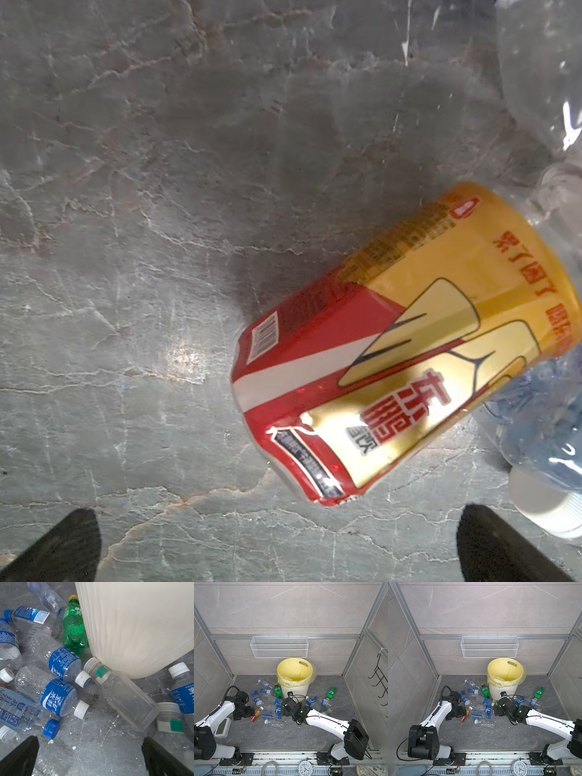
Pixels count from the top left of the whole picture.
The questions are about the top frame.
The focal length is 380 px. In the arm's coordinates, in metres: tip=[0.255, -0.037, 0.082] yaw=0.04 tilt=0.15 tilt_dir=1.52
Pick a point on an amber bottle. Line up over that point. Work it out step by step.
Amber bottle: at (413, 348)
Where the gripper would land: (277, 475)
Gap right in the image ≈ 0.038 m
Gap up in the image ≈ 0.039 m
Image right, in the arm's axes = (cos(yaw), sin(yaw)) = (cos(0.04), sin(0.04)) = (0.999, 0.040)
Image up, in the arm's axes = (-sin(yaw), cos(yaw)) = (-0.040, 0.999)
Move = gap right * image right + gap up * image up = 0.038 * (0.999, 0.040) + 0.039 * (-0.040, 0.999) = (0.036, 0.040) m
New position = tip + move = (0.255, -0.037) + (0.036, 0.040) = (0.291, 0.003) m
Distance to move = sqrt(0.036^2 + 0.040^2) = 0.054 m
Lined up already (within 0.02 m)? 0.054 >= 0.02, so no
